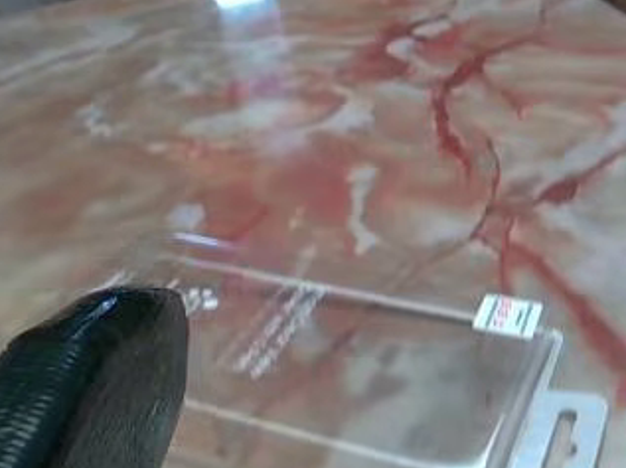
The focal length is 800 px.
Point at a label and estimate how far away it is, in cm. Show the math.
Pixel: (514, 316)
Edge pixels: (479, 311), (537, 322)
Size in the image = √((537 - 479)² + (322 - 311)²) = 59 px
Actual size ≈ 2.1 cm
Depth = focal length · actual size / size in the image = 800 · 2.1 / 59 = 28.5 cm
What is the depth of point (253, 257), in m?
0.339
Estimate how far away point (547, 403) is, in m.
0.246
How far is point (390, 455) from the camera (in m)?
0.240
